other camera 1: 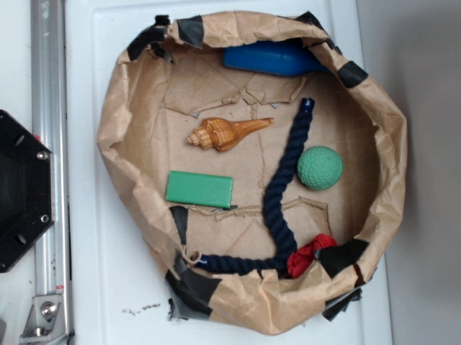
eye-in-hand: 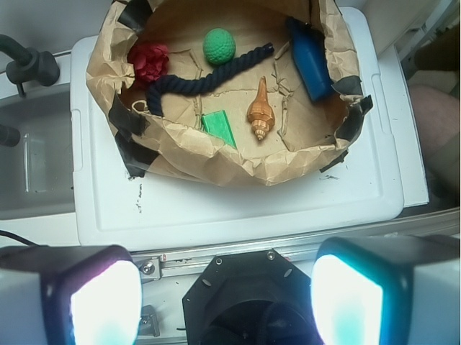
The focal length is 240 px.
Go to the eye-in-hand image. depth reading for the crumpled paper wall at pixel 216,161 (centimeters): 17
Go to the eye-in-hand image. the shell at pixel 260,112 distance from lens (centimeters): 25
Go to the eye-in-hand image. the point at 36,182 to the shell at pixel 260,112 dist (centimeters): 30
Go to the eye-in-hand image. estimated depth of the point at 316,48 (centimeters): 25
